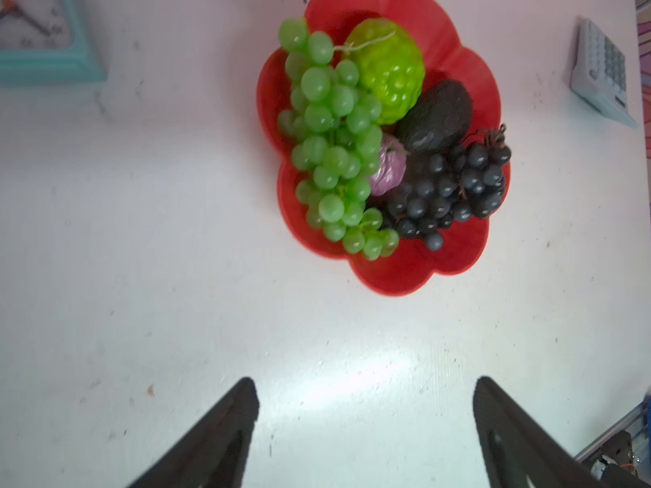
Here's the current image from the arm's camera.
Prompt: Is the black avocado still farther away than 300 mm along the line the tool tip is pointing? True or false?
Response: False

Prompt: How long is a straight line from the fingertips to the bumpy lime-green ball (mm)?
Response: 215 mm

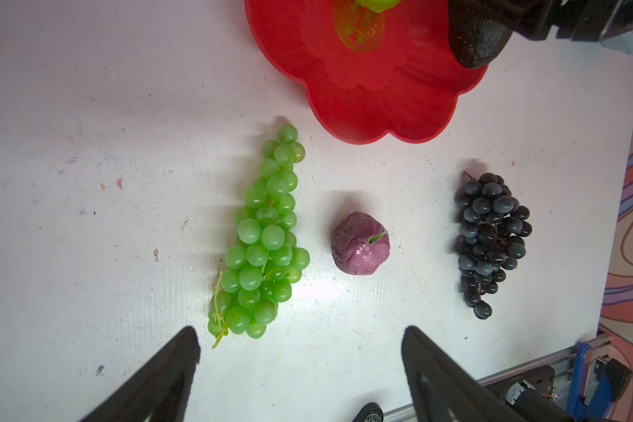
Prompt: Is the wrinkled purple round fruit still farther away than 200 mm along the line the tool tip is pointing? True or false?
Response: False

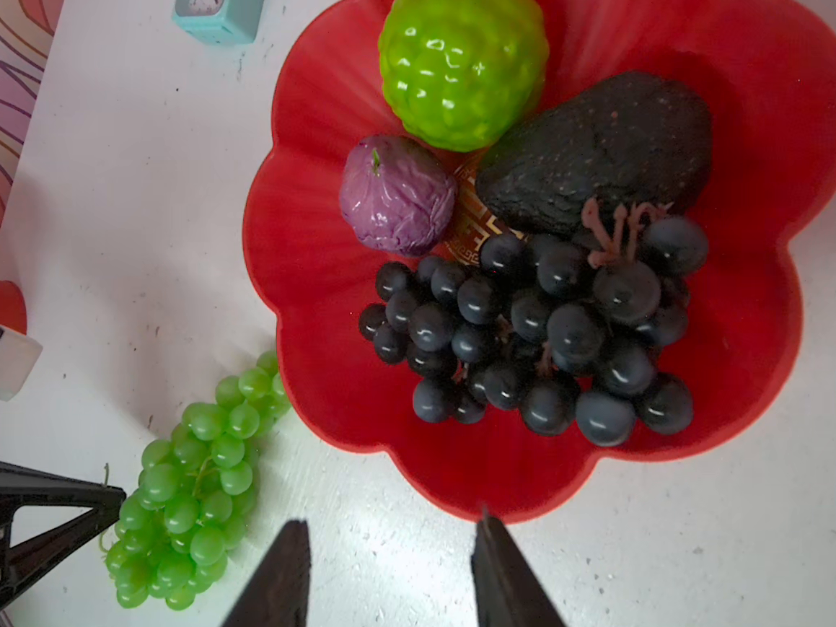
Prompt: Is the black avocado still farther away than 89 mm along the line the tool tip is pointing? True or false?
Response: True

